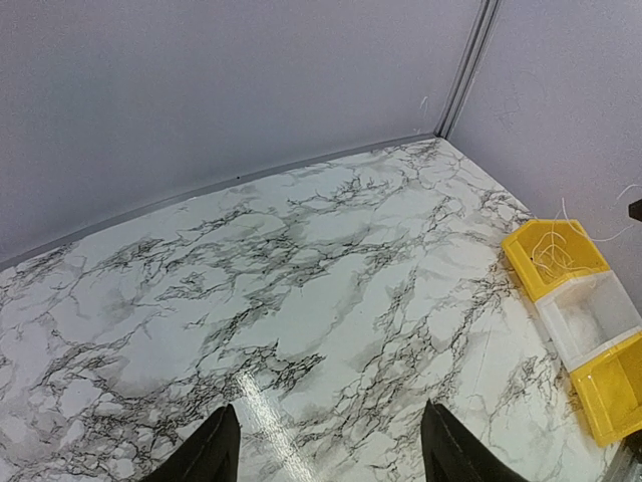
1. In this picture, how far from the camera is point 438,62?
about 63.7 cm
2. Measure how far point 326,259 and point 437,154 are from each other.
about 42.0 cm
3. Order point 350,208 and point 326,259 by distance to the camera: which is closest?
point 326,259
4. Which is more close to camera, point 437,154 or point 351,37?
point 351,37
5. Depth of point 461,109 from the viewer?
about 75.8 cm
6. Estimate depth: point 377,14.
about 47.8 cm
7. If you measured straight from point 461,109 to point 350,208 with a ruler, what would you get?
about 46.3 cm
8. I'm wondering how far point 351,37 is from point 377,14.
about 6.5 cm
